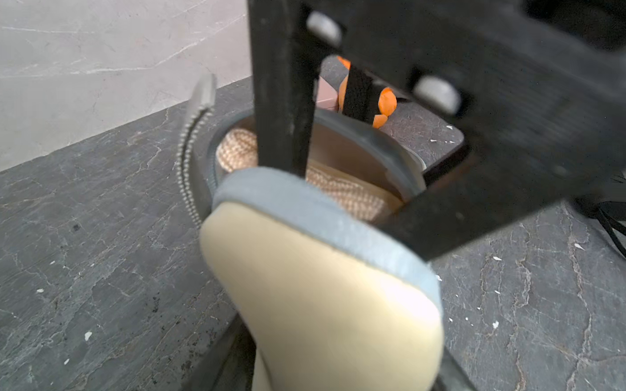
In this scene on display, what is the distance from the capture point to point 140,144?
1.382 ft

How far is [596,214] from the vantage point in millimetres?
281

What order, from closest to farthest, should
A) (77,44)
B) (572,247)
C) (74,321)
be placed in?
(74,321), (572,247), (77,44)

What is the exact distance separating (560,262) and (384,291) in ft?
0.93

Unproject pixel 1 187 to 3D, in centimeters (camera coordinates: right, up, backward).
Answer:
(-35.9, 1.0, -36.4)

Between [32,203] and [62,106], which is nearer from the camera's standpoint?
[32,203]

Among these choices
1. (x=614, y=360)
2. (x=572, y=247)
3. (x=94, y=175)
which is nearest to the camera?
(x=614, y=360)

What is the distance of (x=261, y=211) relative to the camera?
6.3 centimetres

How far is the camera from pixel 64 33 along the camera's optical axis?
38.6cm

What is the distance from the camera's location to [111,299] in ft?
0.84

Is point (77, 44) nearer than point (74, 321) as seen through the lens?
No

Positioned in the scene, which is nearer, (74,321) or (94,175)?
(74,321)

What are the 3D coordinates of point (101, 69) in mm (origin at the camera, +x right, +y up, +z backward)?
(-307, 174, -432)

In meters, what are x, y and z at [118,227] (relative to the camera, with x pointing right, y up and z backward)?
(-0.192, -0.028, -0.311)

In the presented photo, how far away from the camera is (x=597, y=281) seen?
244 mm

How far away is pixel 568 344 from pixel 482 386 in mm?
73

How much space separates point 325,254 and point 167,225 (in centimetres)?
29.2

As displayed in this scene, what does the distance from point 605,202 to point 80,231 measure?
19.97 inches

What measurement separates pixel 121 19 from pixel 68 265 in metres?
0.33

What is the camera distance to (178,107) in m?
0.50

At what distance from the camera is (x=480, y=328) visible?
0.733ft

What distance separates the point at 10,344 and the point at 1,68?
0.32 m

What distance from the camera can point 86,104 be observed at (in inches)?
17.21
